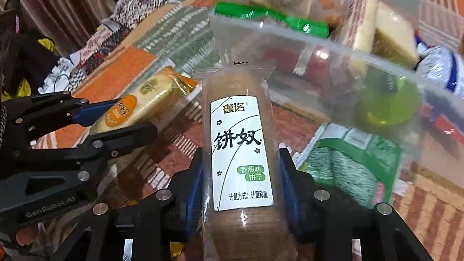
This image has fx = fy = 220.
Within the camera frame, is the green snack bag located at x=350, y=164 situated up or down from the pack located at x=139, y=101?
down
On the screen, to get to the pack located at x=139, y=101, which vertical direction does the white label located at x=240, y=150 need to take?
up
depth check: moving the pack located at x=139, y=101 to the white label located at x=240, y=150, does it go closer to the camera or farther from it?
closer
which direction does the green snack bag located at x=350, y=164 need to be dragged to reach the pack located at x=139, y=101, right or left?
left
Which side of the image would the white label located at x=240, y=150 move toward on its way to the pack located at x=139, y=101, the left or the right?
left
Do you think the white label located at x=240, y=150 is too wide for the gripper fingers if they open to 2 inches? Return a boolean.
False
